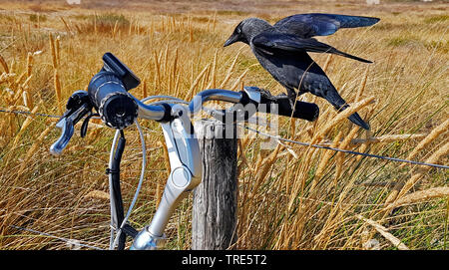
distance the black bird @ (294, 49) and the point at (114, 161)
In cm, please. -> 40.8 centimetres
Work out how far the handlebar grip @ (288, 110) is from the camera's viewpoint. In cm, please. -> 118.8 centimetres
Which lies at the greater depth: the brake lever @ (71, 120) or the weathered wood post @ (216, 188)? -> The weathered wood post
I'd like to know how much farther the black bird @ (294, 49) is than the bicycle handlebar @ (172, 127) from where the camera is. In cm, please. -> 24.4 centimetres
